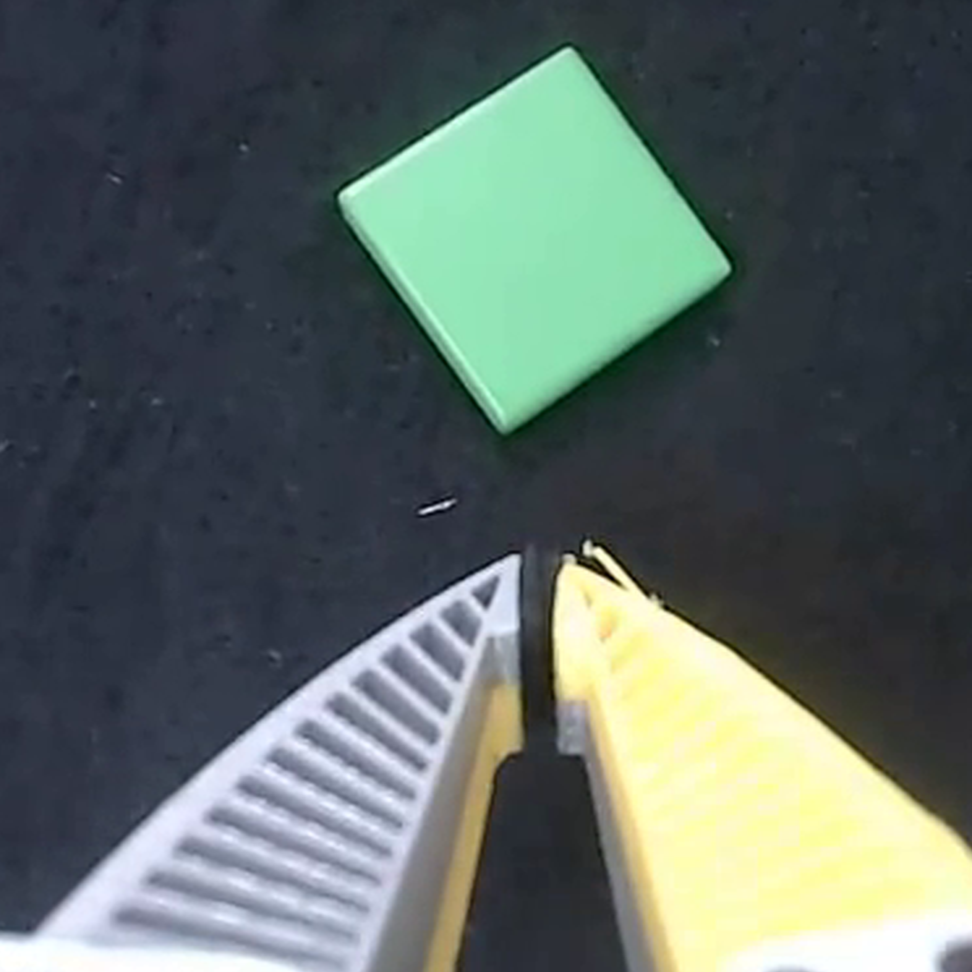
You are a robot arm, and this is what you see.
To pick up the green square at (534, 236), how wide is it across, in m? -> 0.035 meters
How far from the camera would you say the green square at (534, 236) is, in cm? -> 14.4 centimeters
